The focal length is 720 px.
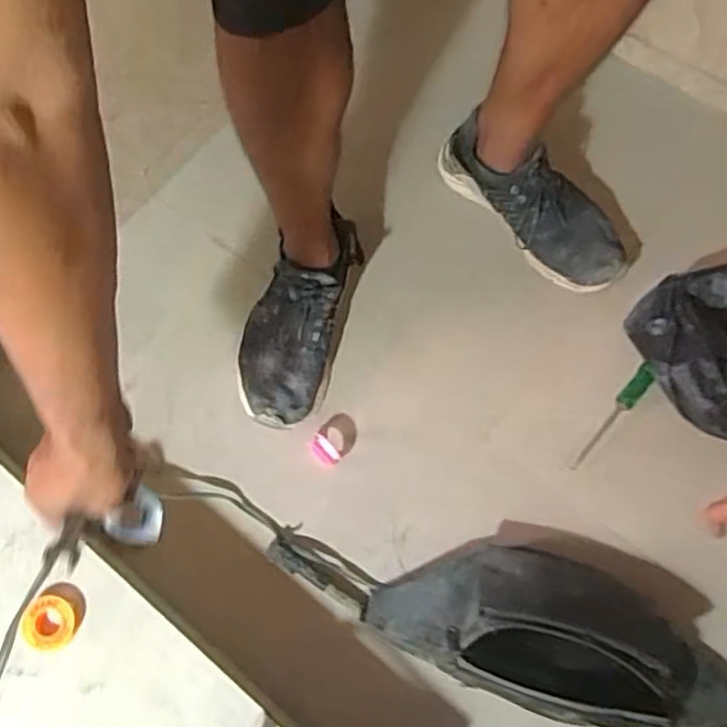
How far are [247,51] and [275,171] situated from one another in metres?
0.11

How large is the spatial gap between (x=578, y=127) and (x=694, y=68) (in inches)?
6.39

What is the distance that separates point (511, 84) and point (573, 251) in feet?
0.79

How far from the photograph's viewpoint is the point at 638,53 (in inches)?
43.20

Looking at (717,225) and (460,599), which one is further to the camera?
(717,225)

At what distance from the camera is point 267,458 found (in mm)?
887

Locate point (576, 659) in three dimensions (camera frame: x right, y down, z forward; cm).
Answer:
(22.6, 32.1, 80.0)

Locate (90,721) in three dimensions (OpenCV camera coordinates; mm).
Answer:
(-264, 346, 655)

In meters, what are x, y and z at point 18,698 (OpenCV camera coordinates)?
(-0.334, 0.325, 0.649)

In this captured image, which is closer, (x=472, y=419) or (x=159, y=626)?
(x=159, y=626)

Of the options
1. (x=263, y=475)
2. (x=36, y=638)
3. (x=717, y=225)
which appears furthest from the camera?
(x=717, y=225)

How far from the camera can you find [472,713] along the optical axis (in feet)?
2.61

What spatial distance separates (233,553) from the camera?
83.6 centimetres

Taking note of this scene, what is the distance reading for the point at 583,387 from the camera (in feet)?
3.17

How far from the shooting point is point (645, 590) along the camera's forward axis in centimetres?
85.8

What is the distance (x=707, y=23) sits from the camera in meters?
1.04

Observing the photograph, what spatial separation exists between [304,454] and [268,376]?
106 mm

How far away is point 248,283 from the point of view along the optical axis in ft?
3.15

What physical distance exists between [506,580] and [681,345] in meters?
0.37

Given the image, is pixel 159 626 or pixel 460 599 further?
pixel 460 599

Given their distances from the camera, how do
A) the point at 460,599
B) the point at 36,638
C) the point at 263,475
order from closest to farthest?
the point at 36,638
the point at 460,599
the point at 263,475

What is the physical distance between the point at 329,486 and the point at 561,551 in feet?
0.91

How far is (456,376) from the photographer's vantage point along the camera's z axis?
970 mm
